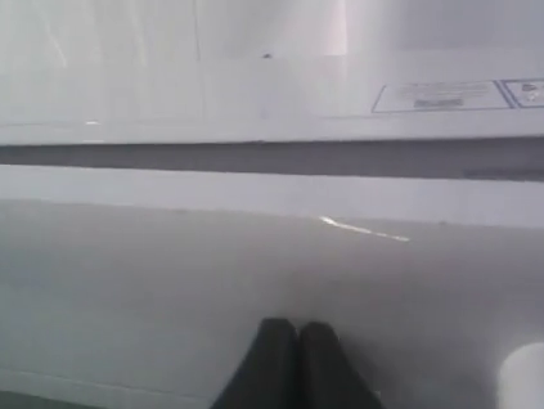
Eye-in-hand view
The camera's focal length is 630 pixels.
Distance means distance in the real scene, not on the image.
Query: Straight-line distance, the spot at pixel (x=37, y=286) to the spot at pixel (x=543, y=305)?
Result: 0.103 m.
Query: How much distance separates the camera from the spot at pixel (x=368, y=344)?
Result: 0.117 m.
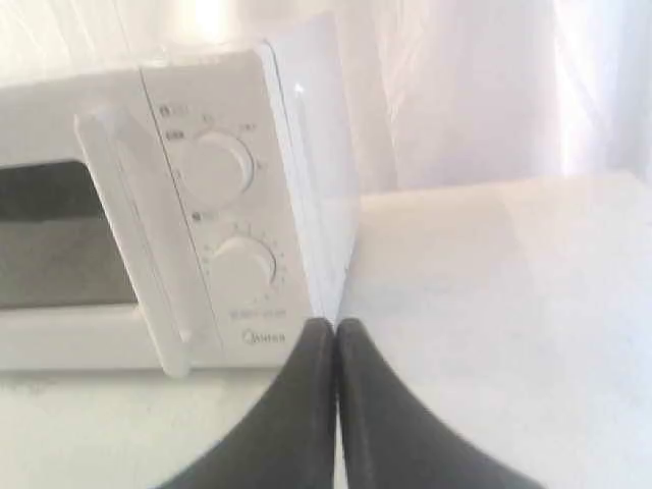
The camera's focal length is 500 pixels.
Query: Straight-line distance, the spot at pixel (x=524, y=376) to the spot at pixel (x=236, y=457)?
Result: 0.369 m.
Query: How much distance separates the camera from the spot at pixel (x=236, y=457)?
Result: 0.062 m.
